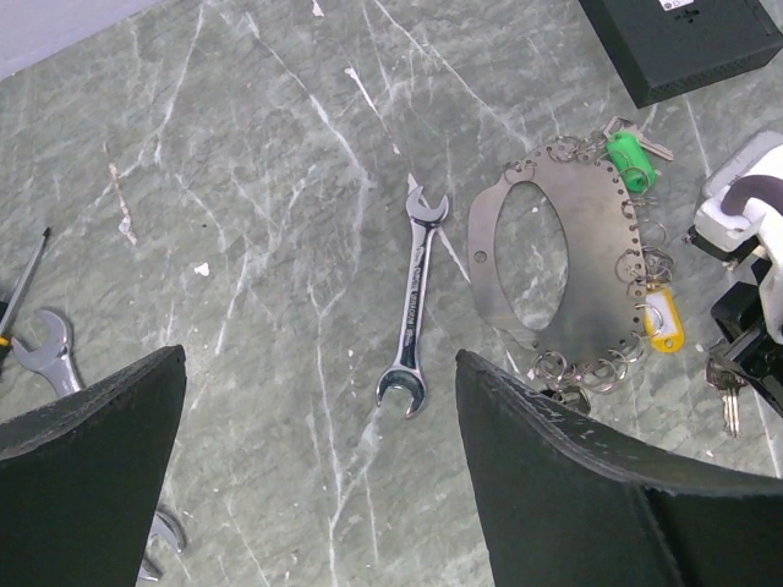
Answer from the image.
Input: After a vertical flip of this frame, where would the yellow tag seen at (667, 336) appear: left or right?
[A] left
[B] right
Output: B
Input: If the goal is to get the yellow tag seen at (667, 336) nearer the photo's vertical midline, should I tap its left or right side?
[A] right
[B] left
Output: A
